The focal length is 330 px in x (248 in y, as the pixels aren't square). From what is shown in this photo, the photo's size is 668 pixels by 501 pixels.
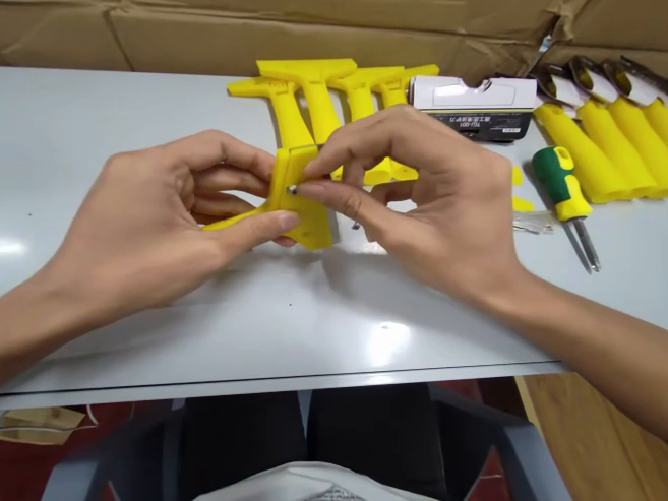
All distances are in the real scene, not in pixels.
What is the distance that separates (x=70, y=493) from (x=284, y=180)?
48.2 cm

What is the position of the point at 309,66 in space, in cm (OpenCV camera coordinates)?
(-2.4, -22.8, 31.6)

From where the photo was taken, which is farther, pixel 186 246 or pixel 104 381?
pixel 104 381

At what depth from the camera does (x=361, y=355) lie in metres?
0.22

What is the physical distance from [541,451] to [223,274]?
46.9 cm

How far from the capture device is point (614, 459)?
32.58 inches

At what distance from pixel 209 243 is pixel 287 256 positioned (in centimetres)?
10.6

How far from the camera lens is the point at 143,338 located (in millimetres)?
201

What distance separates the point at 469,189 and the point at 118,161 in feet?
0.45

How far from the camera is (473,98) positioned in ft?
1.03

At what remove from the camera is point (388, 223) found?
15.5 cm

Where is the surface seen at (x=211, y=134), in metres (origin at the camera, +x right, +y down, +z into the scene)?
(-0.057, -0.072, 0.153)

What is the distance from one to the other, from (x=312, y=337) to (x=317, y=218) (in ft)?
0.35

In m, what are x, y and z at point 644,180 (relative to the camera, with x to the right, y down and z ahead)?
(0.266, -0.080, 0.297)

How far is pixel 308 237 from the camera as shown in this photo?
0.21m

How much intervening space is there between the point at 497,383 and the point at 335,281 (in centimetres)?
113.3

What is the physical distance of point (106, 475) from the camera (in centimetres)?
35.2

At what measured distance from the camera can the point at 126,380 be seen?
194mm

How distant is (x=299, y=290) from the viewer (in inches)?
9.10
